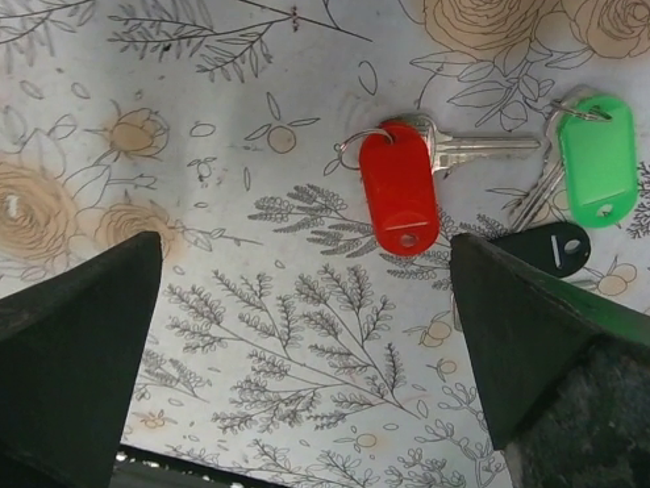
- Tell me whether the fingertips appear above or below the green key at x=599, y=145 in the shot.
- The fingertips appear below the green key at x=599, y=145 in the shot.
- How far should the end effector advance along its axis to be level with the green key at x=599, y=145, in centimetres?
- It's 2.9 centimetres.
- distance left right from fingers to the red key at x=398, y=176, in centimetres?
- Approximately 2.9 centimetres to the right.
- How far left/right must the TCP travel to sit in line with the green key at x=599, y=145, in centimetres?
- My estimate is 9.1 centimetres to the right.
